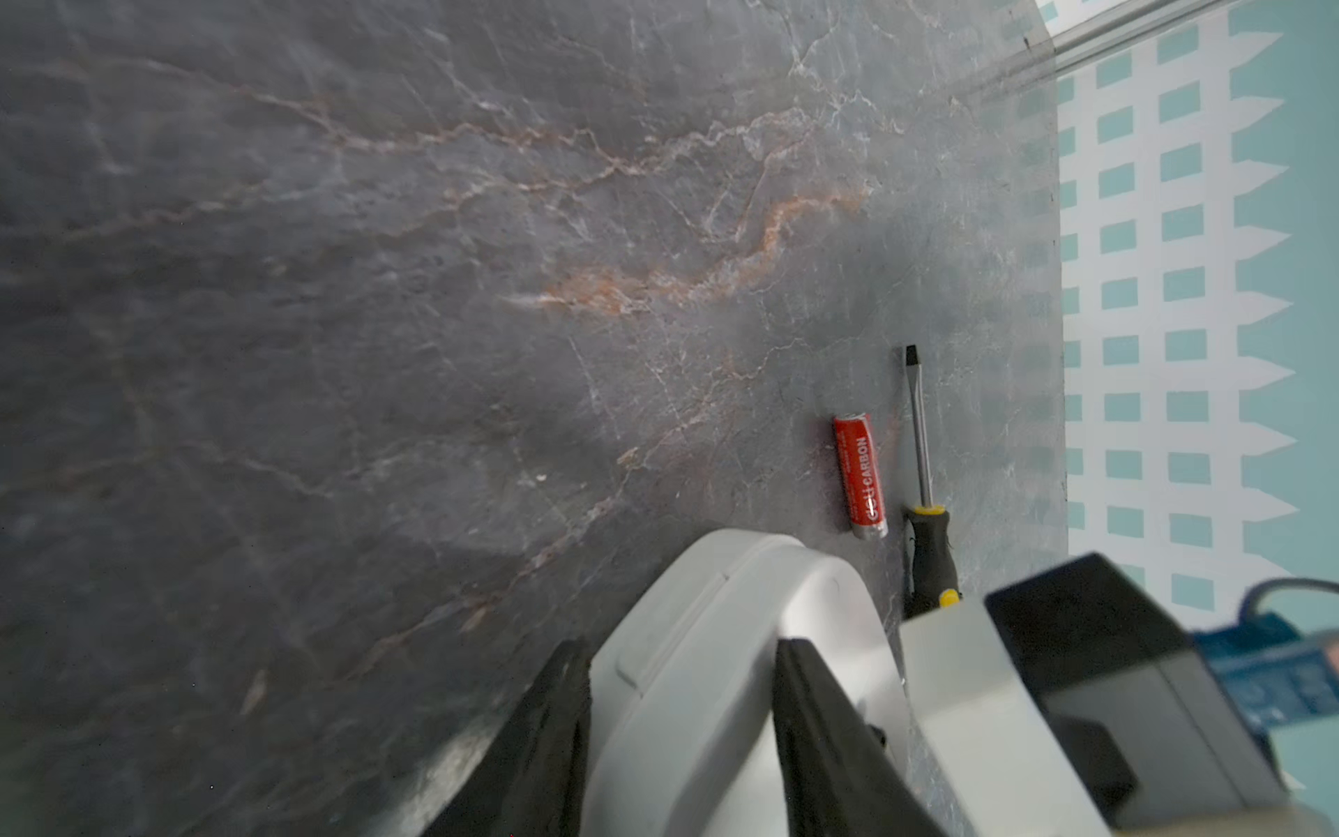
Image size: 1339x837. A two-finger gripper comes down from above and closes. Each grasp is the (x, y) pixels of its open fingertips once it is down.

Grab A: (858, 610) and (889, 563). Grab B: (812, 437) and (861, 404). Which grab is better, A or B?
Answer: B

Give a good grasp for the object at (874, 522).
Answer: [[828, 542], [884, 481]]

